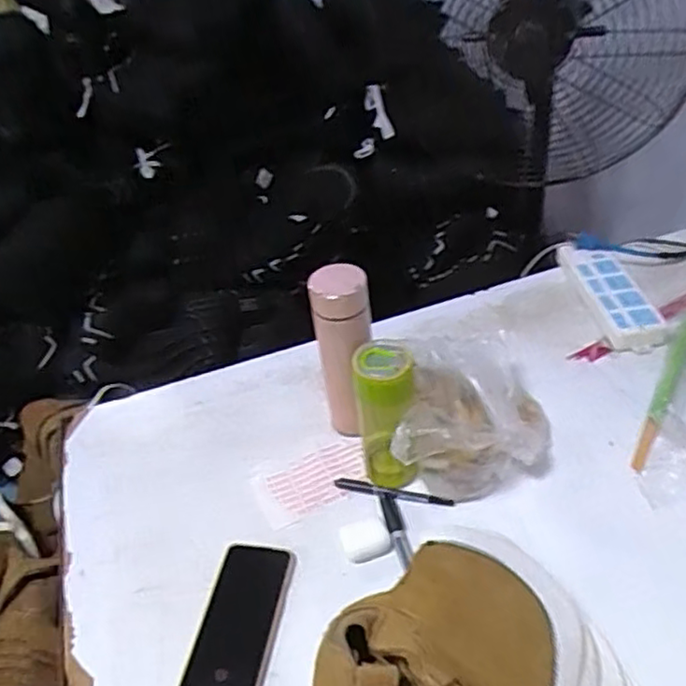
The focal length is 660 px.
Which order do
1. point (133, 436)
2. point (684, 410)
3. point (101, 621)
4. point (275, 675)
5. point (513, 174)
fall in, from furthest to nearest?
point (513, 174)
point (133, 436)
point (684, 410)
point (101, 621)
point (275, 675)

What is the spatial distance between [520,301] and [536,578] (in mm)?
544

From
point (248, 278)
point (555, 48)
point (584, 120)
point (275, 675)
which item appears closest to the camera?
point (275, 675)

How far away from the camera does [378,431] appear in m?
0.832

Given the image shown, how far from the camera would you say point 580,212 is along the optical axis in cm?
146.4

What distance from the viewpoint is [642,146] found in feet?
4.109

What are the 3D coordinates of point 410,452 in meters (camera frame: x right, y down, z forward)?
(0.070, 0.114, 0.682)

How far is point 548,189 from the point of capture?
57.21 inches

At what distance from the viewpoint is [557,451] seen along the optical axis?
82.9cm

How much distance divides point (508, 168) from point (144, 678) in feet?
3.922

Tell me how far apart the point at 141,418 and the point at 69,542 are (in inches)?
8.28

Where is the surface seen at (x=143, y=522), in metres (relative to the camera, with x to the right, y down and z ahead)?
(-0.245, 0.221, 0.804)

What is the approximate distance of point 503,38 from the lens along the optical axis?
122.6cm

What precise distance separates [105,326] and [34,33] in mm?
920

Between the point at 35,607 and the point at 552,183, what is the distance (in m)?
1.427

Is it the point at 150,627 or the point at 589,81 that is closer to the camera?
the point at 150,627

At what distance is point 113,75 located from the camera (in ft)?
5.226

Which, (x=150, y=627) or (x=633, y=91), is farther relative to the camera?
(x=633, y=91)

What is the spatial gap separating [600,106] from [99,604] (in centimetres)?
118.7

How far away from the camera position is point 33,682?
1.286 metres

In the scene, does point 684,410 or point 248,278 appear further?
point 248,278

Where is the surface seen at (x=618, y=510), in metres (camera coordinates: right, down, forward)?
(0.312, 0.190, 0.743)

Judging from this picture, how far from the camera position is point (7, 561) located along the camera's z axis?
1450mm
